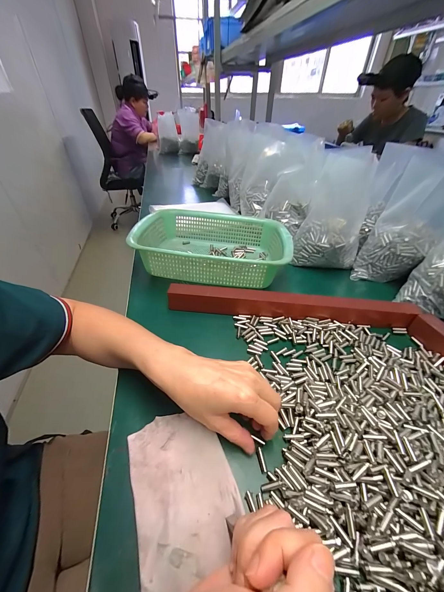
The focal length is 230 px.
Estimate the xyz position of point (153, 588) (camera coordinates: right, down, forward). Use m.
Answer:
(-0.049, 0.208, 0.166)

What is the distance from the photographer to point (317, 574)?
0.10 metres

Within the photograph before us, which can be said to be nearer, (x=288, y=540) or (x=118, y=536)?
(x=288, y=540)

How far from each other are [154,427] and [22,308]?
0.623ft

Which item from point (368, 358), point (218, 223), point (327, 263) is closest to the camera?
point (368, 358)

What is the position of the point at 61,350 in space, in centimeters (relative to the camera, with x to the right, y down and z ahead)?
(-22.3, 7.6, 32.3)

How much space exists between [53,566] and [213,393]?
0.32 meters

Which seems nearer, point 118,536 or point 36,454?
point 118,536

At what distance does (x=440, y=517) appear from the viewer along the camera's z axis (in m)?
0.19

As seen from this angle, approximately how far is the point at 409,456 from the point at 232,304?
0.879ft

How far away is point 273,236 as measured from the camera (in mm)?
550

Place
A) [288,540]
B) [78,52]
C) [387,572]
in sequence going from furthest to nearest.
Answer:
1. [78,52]
2. [387,572]
3. [288,540]

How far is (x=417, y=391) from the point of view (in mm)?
281

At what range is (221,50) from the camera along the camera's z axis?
1.15 meters

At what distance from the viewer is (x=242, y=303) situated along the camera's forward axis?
38.2 cm

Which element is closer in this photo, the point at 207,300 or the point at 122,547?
the point at 122,547

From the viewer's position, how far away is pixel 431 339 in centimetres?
34.5

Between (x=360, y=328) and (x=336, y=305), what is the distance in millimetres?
55

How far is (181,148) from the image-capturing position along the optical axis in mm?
1533

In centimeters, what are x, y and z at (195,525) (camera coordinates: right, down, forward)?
(-2.2, 19.0, 19.3)

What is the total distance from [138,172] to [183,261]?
2.25 m

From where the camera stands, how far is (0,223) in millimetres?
1049

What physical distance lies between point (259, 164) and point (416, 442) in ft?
2.39
